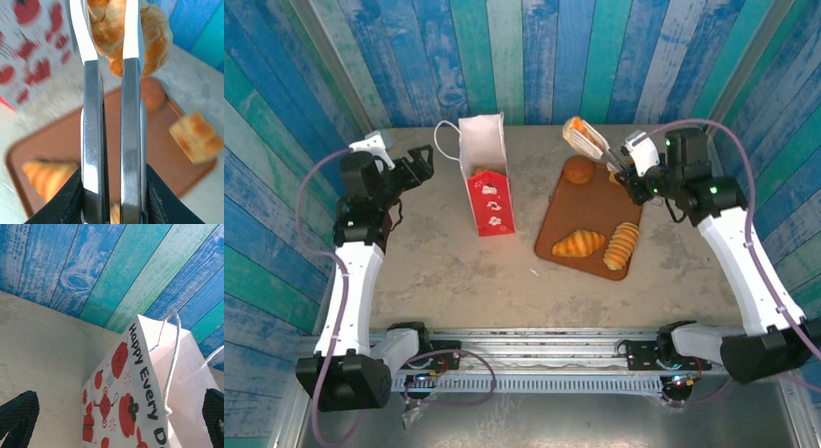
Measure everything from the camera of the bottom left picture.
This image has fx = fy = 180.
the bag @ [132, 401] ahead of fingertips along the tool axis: 10.4cm
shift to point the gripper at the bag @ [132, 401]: 1.6cm right, 11.2cm down
